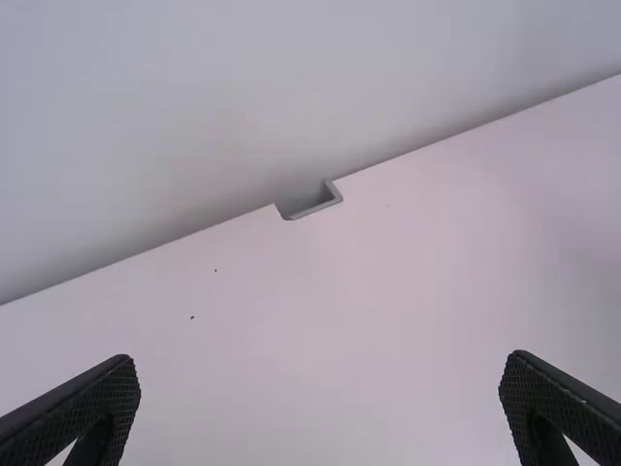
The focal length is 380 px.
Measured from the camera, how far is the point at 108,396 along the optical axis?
82mm

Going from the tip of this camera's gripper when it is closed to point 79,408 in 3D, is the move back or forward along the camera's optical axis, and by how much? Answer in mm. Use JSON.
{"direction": "back", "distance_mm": 23}

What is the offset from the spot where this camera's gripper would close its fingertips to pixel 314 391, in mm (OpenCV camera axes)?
(-3, 78, 179)

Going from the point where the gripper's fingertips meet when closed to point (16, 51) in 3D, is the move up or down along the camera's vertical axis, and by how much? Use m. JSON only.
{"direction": "up", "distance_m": 0.153}

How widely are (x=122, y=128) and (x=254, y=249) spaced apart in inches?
5.90

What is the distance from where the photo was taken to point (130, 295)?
0.334 metres

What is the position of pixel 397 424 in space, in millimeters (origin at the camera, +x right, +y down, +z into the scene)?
(54, 129, 258)

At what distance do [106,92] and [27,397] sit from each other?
236 mm

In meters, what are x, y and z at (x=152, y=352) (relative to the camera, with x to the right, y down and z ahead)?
(-0.132, 0.092, 0.299)

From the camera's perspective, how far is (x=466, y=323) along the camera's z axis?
300mm

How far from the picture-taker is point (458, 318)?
0.996 ft

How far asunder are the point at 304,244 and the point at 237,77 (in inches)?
6.16

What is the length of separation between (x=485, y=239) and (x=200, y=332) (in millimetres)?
266

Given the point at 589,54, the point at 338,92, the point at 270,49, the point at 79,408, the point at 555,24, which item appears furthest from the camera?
the point at 589,54

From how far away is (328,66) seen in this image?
0.342 metres

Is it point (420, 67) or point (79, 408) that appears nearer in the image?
point (79, 408)

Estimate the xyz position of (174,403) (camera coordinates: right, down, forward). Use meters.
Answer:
(-0.105, 0.121, 0.274)

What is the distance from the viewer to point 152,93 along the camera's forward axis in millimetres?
293

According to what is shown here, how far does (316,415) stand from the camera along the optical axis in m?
0.264

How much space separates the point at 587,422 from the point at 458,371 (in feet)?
0.752

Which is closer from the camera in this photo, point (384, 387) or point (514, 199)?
point (384, 387)

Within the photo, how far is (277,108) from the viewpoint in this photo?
0.349 m

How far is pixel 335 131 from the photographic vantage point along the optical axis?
1.301ft

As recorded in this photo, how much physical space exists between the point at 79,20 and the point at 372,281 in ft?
0.928

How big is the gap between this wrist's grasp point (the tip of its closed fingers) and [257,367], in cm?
20.8

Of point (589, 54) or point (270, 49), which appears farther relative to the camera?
point (589, 54)

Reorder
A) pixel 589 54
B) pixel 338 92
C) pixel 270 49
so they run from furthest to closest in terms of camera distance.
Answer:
1. pixel 589 54
2. pixel 338 92
3. pixel 270 49
